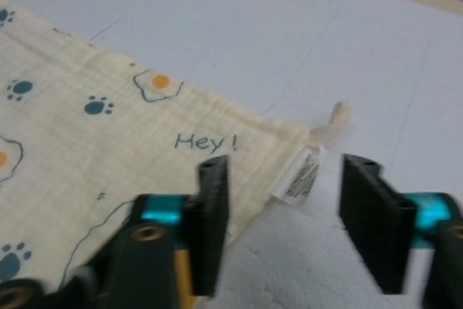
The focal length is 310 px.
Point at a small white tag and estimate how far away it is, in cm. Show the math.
Location: (292, 188)
Endpoints: (290, 167), (314, 179)
Span in the image = √((314 − 290)² + (179 − 167)²) = 27 px
True span ≈ 1.3 cm
Depth = focal length × true span ÷ span in the image = 310 × 1.3 ÷ 27 = 14.9 cm
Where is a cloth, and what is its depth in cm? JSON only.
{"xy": [86, 130], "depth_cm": 16.2}
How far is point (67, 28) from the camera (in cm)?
21.0
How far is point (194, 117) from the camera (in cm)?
17.1
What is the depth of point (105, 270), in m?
0.062
